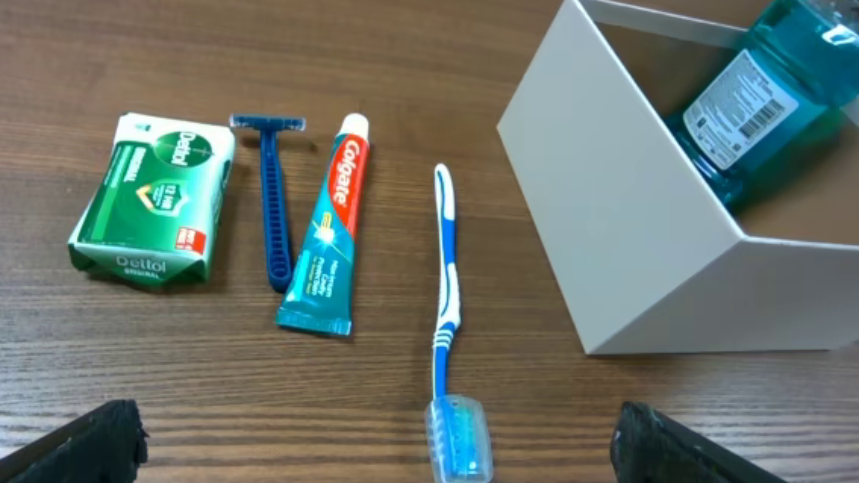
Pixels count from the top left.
Only counting the approach direction, the blue bottle at (x=750, y=127) is forward of the fingertip plane by 24.1 cm.
The lateral shift required before the jaws line up with the blue bottle at (x=750, y=127) is 23.5 cm right.
